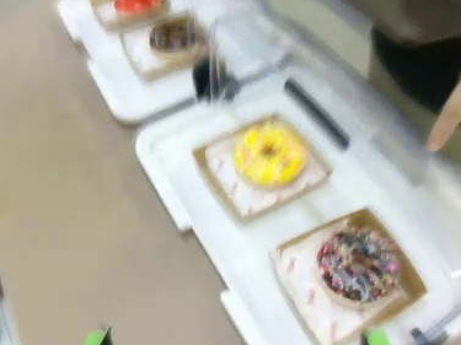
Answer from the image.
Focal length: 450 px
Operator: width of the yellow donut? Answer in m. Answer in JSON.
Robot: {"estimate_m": 0.095}
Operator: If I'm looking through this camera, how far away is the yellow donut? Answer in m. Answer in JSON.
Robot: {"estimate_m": 0.577}
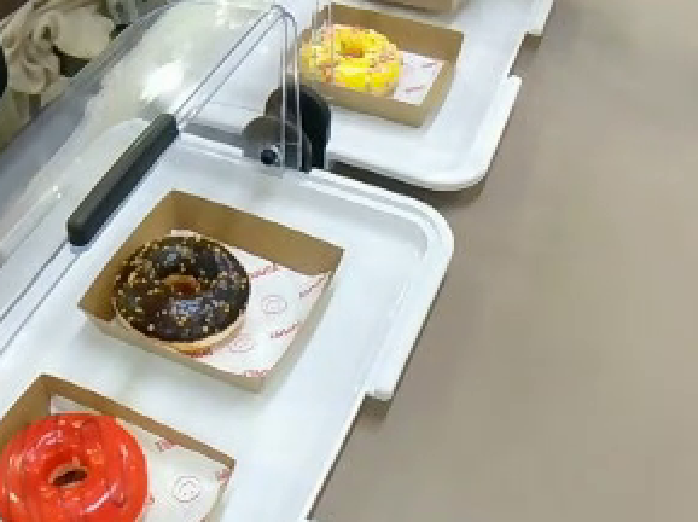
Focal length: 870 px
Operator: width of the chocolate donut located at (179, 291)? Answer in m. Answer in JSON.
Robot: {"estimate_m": 0.089}
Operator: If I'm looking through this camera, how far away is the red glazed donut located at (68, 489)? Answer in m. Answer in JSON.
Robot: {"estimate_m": 0.488}
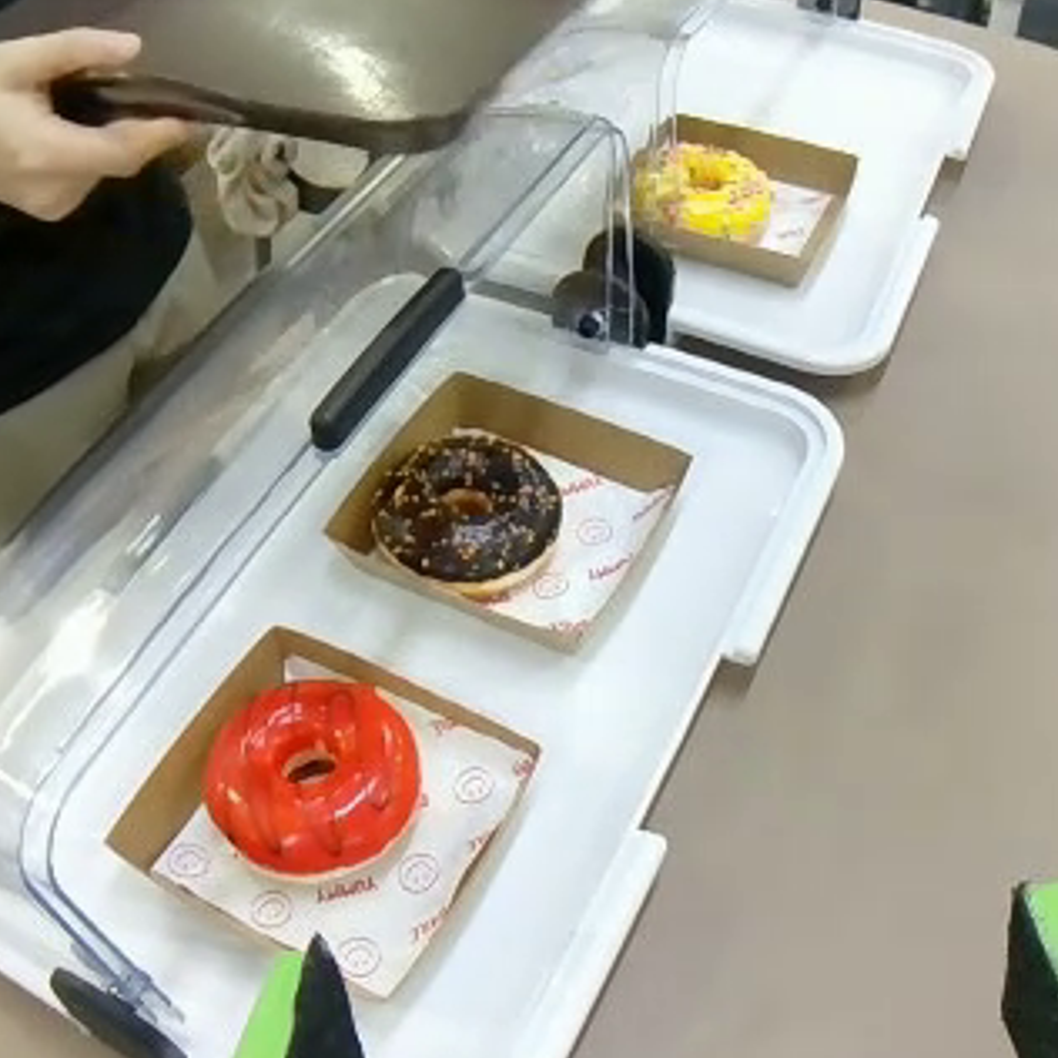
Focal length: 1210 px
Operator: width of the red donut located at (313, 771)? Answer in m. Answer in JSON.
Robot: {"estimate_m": 0.089}
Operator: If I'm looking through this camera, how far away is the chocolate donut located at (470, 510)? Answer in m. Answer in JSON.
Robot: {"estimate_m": 0.591}
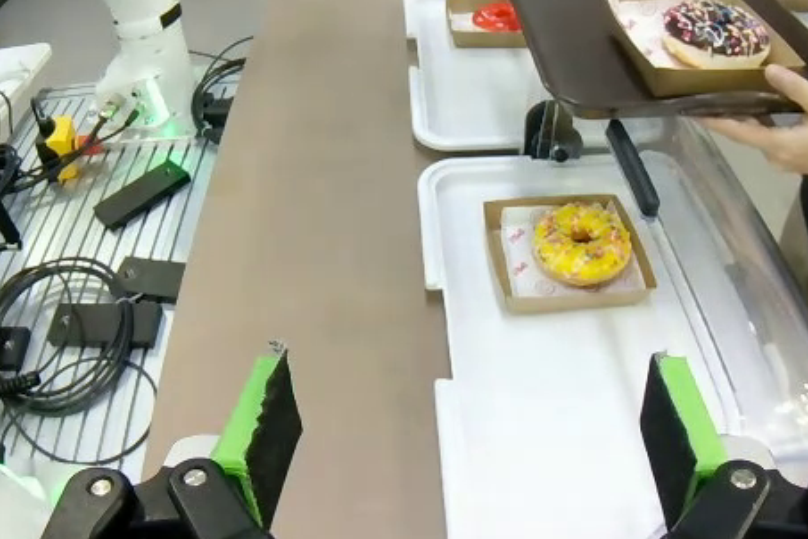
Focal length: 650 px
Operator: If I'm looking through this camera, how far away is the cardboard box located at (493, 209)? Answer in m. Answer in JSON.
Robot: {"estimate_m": 0.644}
